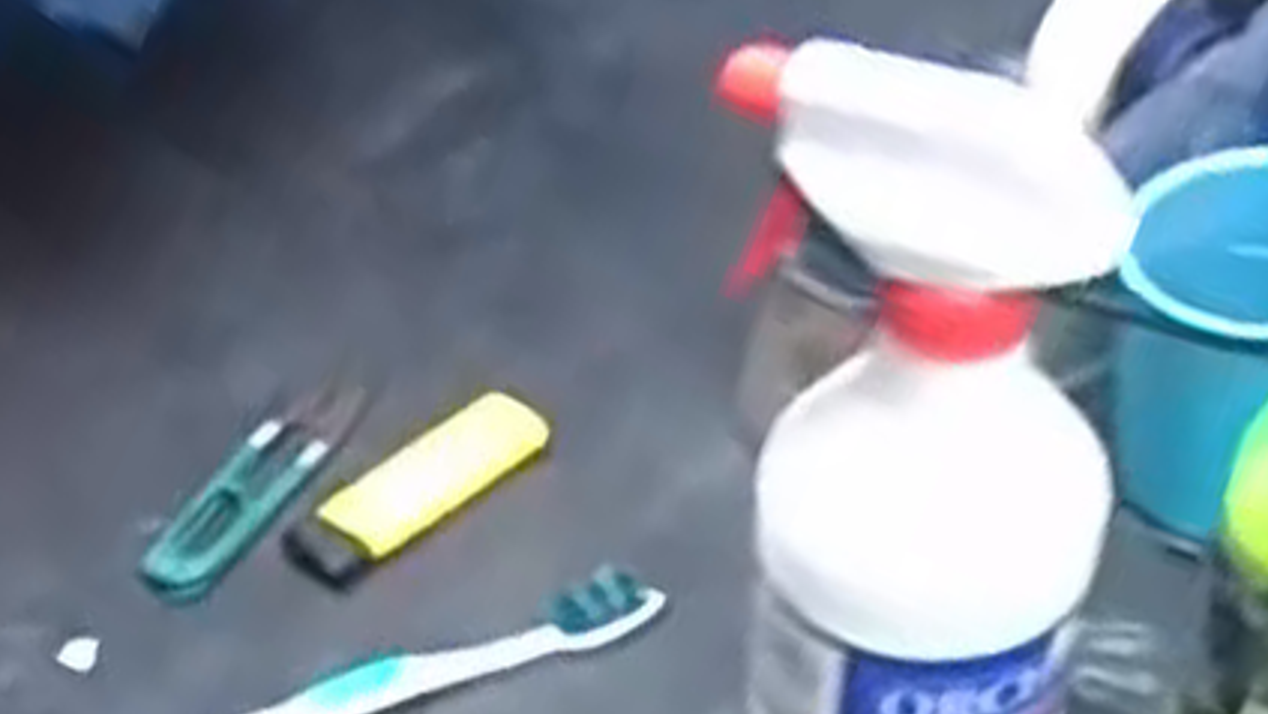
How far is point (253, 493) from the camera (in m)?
0.649
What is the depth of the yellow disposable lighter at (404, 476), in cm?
64.4
